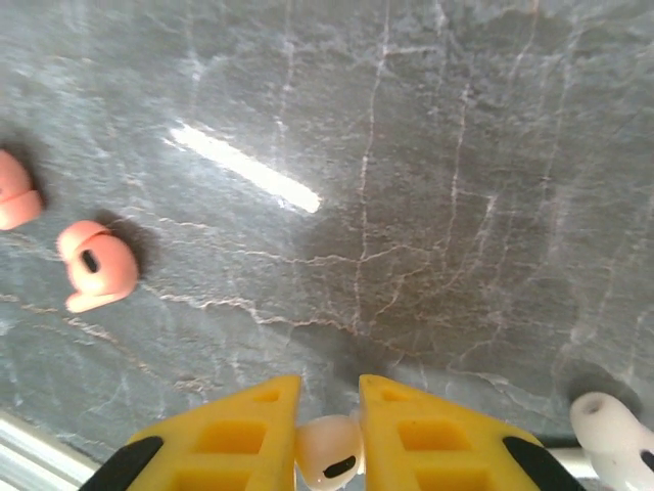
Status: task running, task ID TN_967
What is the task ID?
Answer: TN_967
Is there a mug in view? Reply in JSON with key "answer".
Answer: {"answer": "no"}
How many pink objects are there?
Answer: There are two pink objects.
dist the surface at <446, 404> to the white earbud located at <329, 452>? Roughly is fine.
Answer: about 31 mm
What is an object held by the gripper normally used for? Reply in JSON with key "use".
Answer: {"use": "listening to audio"}
